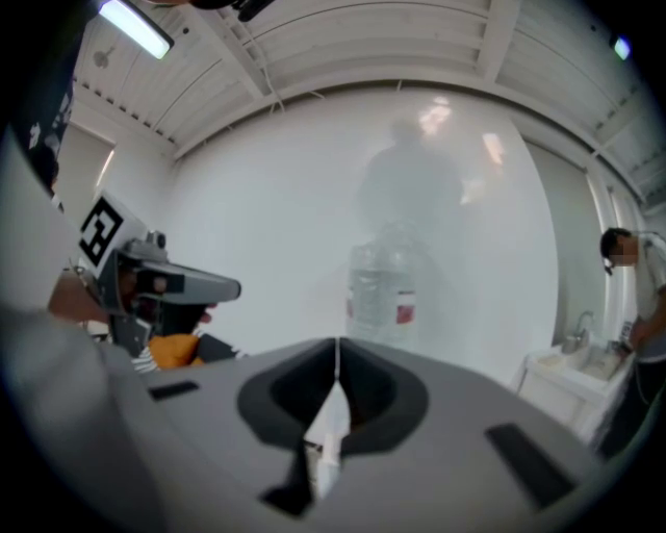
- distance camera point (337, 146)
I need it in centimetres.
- Roughly 87.0 cm.
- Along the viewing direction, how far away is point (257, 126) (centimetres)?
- Roughly 117.0 cm.
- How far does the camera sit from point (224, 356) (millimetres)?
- Roughly 811 mm.
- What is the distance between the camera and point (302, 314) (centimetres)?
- Roughly 78.0 cm.
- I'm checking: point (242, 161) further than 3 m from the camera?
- Nope.
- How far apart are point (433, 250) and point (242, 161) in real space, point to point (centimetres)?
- Roughly 157.0 cm.
